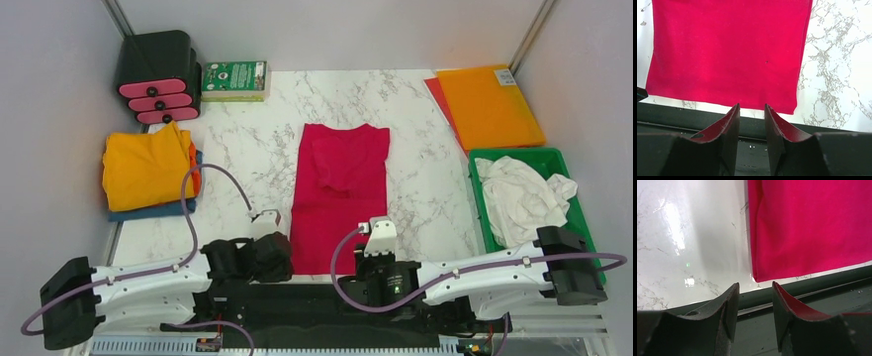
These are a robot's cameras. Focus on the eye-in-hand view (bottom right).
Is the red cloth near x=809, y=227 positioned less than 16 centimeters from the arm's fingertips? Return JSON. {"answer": true}
